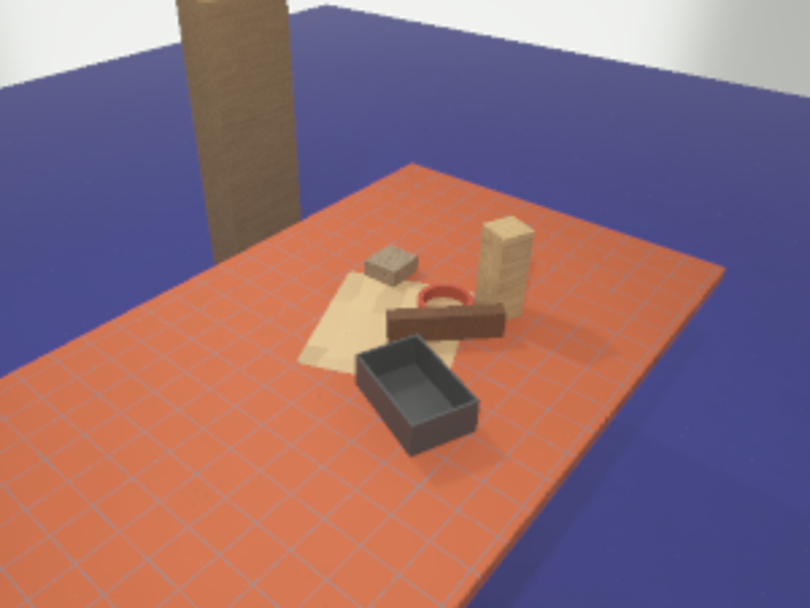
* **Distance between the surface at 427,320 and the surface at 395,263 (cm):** 18.9cm
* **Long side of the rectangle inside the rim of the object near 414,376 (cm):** 15.3cm
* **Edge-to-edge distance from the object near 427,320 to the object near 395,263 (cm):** 12.9cm
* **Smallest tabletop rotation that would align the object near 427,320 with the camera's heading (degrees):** 81°
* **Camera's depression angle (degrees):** 35°
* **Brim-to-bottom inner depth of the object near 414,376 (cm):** 5.3cm
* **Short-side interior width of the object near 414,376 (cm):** 9.6cm
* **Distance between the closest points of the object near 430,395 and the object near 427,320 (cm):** 4.9cm
